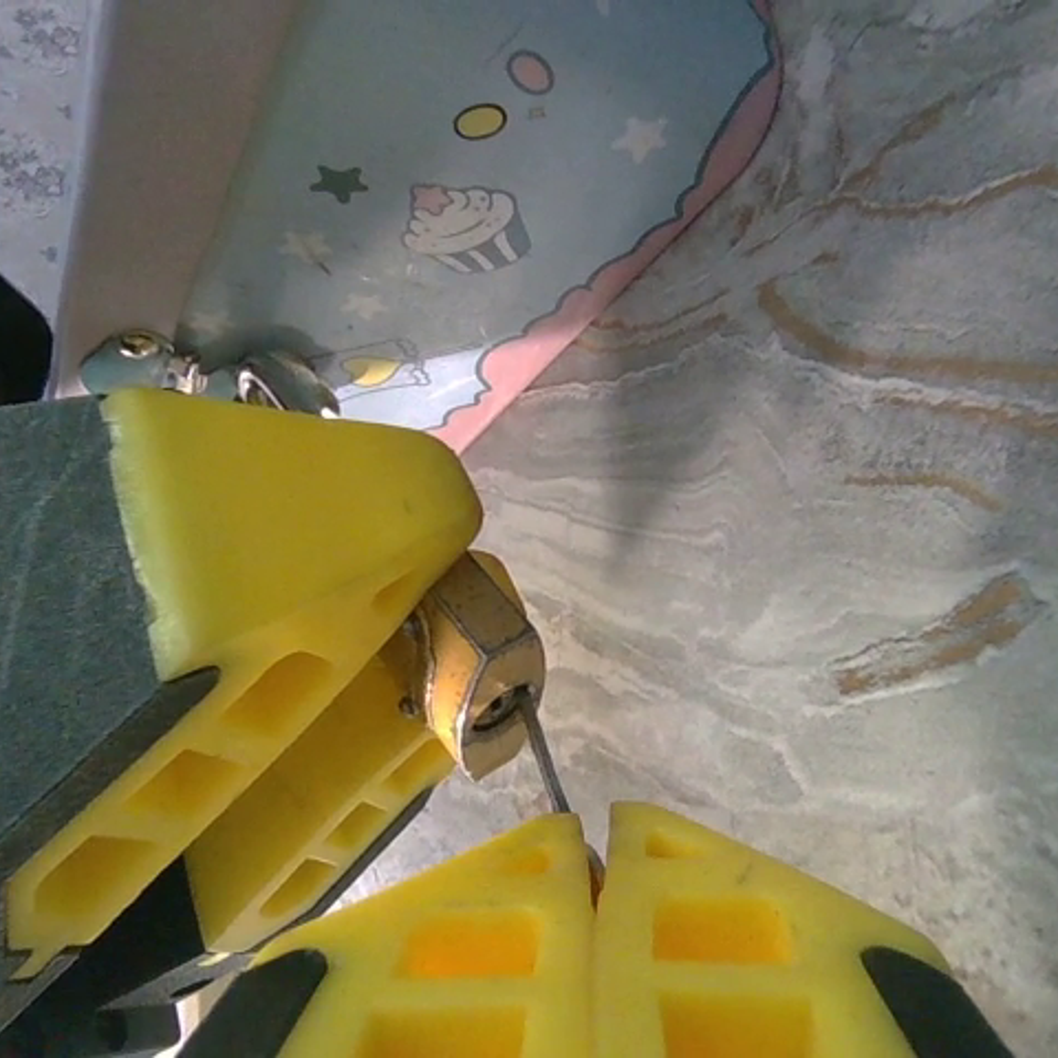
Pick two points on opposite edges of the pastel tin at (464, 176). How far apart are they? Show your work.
Real size ~ 5.6 cm
Opposite edges: (267, 102), (657, 249)
Apparent size = sqrt((657 - 267)**2 + (249 - 102)**2) = 417 px
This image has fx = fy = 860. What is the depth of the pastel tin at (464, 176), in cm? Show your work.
Distance from the camera = focal length * real size / apparent size = 860 * 5.6 / 417 = 11.5 cm
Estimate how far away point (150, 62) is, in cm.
9.6
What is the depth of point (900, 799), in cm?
8.6
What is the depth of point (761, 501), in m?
0.107
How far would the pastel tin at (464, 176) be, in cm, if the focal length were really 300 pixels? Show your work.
Distance from the camera = focal length * real size / apparent size = 300 * 5.6 / 417 = 4.0 cm
